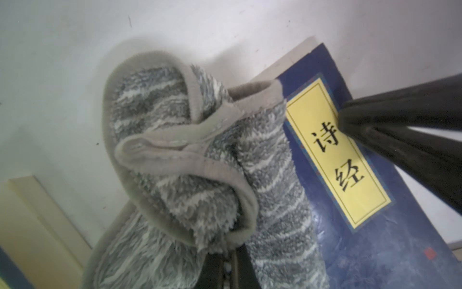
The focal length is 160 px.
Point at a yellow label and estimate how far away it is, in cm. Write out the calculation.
Position in the image: (337, 163)
Endpoints: (298, 89), (370, 216)
Size in pixels = √((370 − 298)² + (216 − 89)²) = 146 px
Real size ≈ 9.7 cm
Distance from the camera = focal length × real size ÷ size in pixels = 160 × 9.7 ÷ 146 = 10.6 cm
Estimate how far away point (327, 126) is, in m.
0.10
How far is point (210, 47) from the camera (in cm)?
9.2
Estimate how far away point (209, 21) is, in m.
0.09
